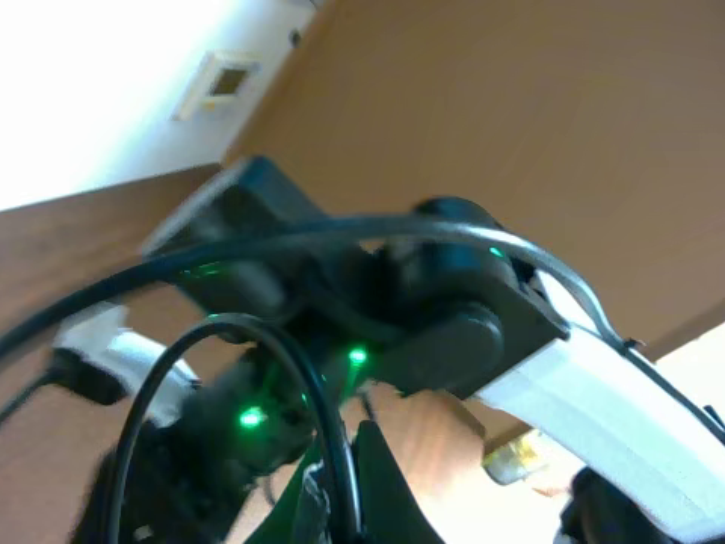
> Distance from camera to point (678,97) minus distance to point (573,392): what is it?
50.8cm.
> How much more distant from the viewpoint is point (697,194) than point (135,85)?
12.7cm.
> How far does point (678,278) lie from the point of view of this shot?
80.7cm.
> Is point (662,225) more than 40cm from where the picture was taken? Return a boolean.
True
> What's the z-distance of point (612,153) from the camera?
79.3cm.
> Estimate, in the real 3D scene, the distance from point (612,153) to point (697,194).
14.3cm.
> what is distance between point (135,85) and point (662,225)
82.2cm.
